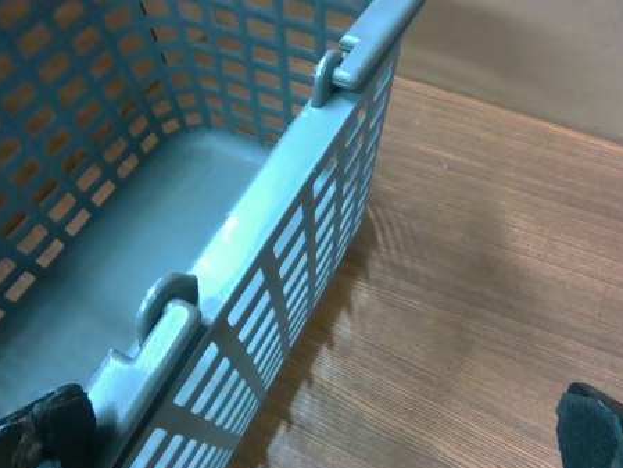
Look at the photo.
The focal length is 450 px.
Prompt: What advance is still needed to bring the fingertips level with the basket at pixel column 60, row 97? [millimetres]
Response: Roughly 297 mm.

Prompt: Which way, and how far, should the hand shift sideways to be centered on the basket? [millimetres]
Response: Best guess: 212 mm left.

